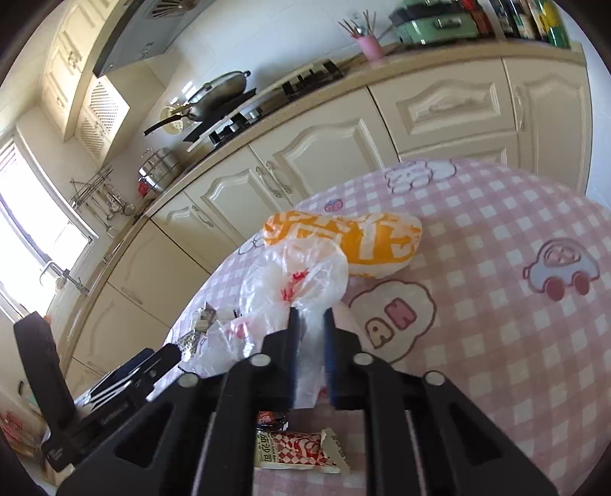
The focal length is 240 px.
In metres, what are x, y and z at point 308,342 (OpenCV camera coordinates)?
(0.001, 0.043, 0.111)

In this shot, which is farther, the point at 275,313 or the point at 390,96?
the point at 390,96

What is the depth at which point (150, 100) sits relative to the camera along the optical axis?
3.184 feet

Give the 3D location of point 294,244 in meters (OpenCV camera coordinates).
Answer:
(-0.009, -0.007, 0.160)

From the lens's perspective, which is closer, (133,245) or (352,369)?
(352,369)

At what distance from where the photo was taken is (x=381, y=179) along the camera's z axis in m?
0.248

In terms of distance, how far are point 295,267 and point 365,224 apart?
0.057 metres

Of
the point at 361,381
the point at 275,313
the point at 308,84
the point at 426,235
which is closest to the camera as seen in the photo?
the point at 361,381

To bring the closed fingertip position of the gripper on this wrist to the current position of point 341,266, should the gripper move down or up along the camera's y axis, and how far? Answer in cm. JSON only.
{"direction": "up", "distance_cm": 3.0}

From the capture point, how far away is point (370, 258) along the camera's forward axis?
150 millimetres

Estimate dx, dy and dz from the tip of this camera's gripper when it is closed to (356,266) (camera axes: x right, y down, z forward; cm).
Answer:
(3.1, -2.9, 2.6)

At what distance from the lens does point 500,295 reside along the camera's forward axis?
0.110 metres

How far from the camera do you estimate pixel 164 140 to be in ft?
4.294

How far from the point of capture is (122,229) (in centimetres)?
136.1

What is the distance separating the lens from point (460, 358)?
104 millimetres

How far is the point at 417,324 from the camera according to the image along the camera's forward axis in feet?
0.437

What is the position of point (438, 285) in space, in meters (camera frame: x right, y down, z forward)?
(0.089, 0.020, 0.141)

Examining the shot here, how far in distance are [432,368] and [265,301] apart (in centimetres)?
11.1

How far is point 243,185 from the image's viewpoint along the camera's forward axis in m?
0.818

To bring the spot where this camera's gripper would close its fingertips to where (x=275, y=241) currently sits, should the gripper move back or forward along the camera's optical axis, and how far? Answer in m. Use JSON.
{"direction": "forward", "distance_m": 0.056}

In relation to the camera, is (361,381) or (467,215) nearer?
(361,381)

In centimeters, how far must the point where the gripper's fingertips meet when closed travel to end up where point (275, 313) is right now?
2.2

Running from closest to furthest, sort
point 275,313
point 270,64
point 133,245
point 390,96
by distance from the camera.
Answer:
point 275,313 → point 390,96 → point 270,64 → point 133,245

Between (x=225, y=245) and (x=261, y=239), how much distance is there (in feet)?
3.014

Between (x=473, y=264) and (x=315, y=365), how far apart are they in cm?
12.3

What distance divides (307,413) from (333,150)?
669 millimetres

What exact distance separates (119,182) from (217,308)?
186.1cm
